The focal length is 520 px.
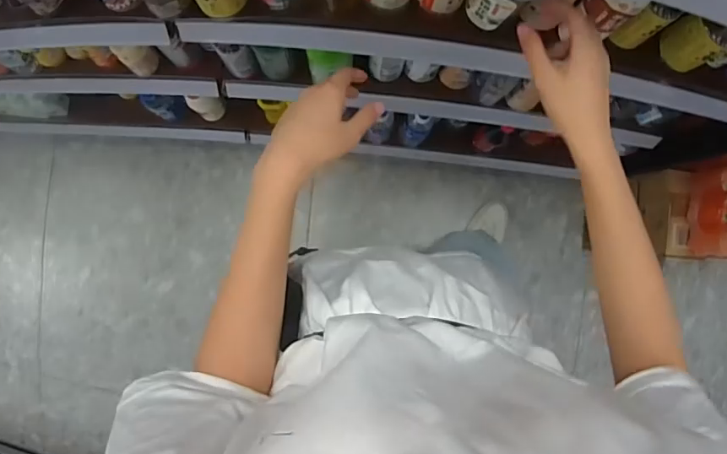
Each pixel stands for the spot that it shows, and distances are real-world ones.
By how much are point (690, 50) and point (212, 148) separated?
1185 millimetres

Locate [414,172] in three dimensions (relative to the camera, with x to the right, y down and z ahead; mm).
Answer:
(141, -150, 1426)

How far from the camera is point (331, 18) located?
626 millimetres

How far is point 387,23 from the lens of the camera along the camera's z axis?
63.4cm

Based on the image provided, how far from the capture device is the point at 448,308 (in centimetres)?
44.3

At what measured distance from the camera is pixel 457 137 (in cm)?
124.8

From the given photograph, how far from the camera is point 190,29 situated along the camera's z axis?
644 millimetres

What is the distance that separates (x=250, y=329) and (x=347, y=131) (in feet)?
0.614

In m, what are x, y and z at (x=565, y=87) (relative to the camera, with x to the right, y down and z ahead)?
(0.169, -0.114, 0.399)

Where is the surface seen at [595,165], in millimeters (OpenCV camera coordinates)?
(191, -49, 396)

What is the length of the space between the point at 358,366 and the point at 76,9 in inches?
24.69

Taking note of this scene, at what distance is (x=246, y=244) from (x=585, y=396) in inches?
11.00

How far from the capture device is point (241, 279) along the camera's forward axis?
1.348 feet

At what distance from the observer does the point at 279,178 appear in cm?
40.8

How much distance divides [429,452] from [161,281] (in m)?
1.312

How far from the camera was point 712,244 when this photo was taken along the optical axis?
94.6 centimetres

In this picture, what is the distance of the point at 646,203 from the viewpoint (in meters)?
1.062
